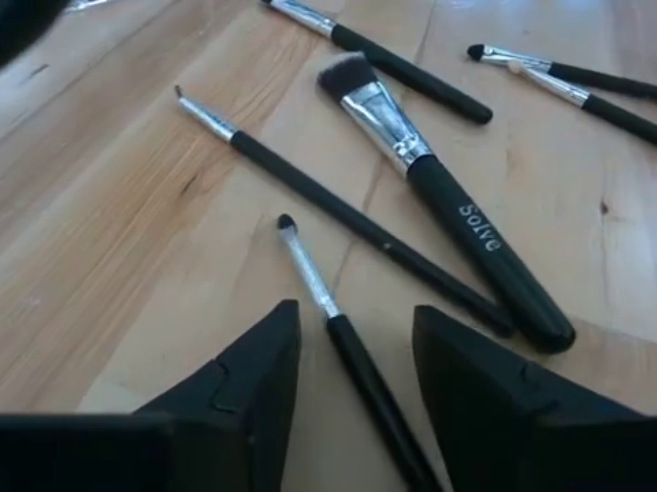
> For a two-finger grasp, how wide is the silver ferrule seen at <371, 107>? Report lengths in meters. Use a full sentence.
The silver ferrule seen at <371, 107> is approximately 0.014 meters in width.
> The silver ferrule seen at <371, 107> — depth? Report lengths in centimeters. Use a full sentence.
The depth of the silver ferrule seen at <371, 107> is 15.4 centimeters.
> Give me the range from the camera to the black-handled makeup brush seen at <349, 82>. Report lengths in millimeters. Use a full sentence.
The z-distance from the camera to the black-handled makeup brush seen at <349, 82> is 162 millimeters.
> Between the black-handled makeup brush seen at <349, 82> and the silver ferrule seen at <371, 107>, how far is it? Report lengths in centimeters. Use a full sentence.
Going straight from the silver ferrule seen at <371, 107> to the black-handled makeup brush seen at <349, 82> covers 1.6 centimeters.
